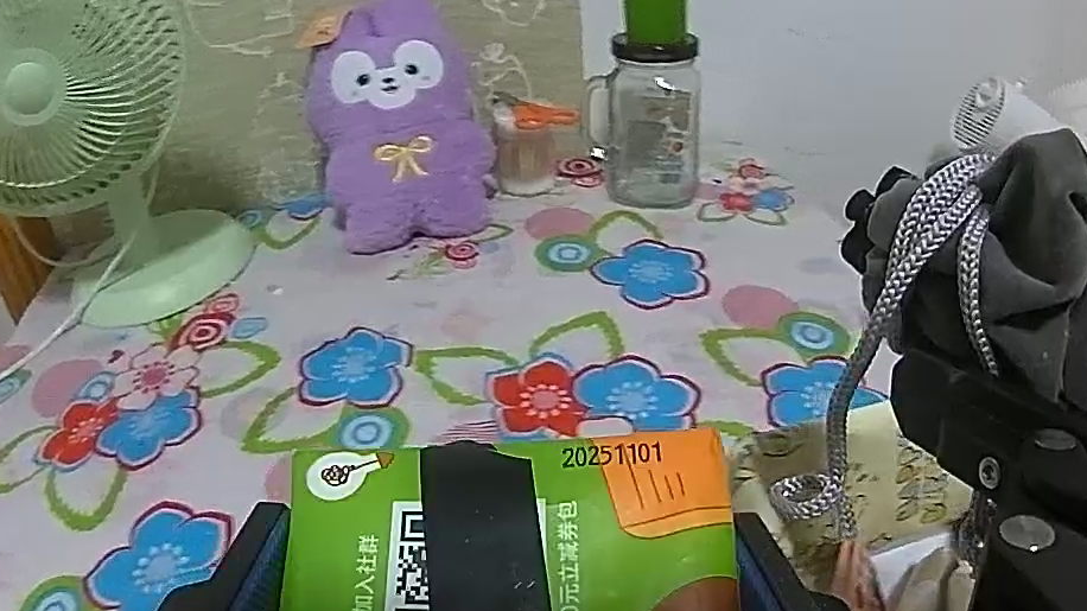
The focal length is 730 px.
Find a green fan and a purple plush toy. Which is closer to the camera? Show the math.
Green fan: at (42, 40), depth ≈ 37.1 cm
Purple plush toy: at (391, 109), depth ≈ 55.8 cm
Depths: 37.1 < 55.8
Closer: green fan
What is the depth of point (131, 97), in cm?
42.3
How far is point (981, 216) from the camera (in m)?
0.106
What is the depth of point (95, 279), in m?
0.561
